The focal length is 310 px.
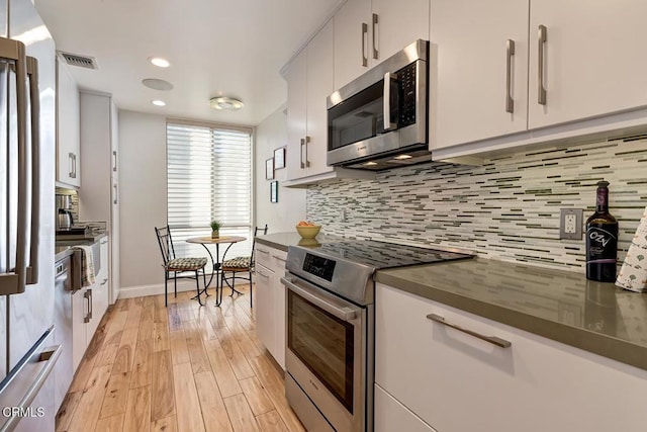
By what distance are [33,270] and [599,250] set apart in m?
1.70

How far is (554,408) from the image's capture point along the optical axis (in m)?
0.67

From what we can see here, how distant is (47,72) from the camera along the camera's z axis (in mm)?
1228

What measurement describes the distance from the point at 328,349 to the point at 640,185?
1290mm

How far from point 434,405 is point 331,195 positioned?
6.27 ft

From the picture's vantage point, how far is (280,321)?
204cm

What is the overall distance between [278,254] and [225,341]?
1.21 m

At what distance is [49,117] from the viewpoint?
127 centimetres

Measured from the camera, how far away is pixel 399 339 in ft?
3.53

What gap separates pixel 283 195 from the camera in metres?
3.76

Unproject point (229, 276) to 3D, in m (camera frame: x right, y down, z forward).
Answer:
(-1.39, 0.90, 4.62)

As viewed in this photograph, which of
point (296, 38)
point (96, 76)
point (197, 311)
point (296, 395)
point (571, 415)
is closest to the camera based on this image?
point (571, 415)

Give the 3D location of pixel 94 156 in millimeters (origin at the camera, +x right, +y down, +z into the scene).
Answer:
(-2472, -644, 3365)

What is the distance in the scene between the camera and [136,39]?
229 cm

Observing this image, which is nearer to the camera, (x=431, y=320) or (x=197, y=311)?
(x=431, y=320)

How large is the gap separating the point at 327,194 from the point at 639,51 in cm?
213

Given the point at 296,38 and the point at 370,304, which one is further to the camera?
the point at 296,38

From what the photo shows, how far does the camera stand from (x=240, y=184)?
15.6ft

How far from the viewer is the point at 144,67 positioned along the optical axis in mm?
2740

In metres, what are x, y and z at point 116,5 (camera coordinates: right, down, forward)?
(-1.26, -1.28, 1.89)

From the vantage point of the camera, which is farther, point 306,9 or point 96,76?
point 96,76

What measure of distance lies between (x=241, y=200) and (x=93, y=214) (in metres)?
1.88

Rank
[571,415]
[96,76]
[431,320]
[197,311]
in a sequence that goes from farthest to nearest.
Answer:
1. [197,311]
2. [96,76]
3. [431,320]
4. [571,415]
